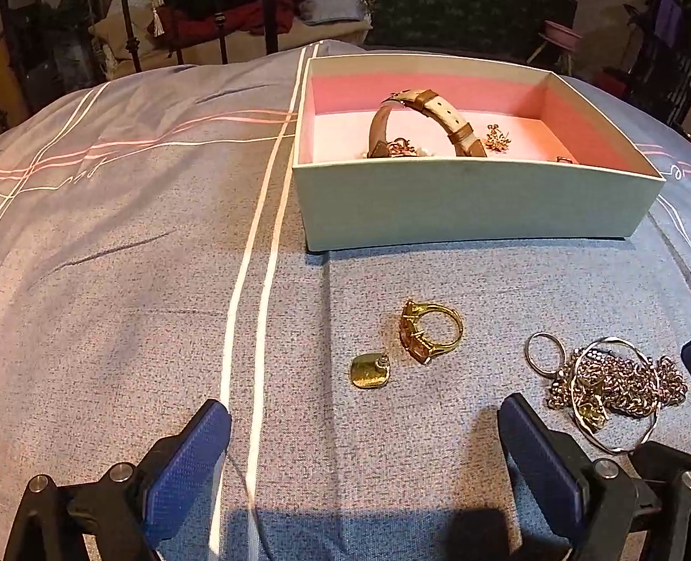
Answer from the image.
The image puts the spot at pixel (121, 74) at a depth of 94.0 centimeters.
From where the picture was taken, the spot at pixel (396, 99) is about 14.7 centimeters away.
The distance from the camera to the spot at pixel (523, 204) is 14.2 centimeters.
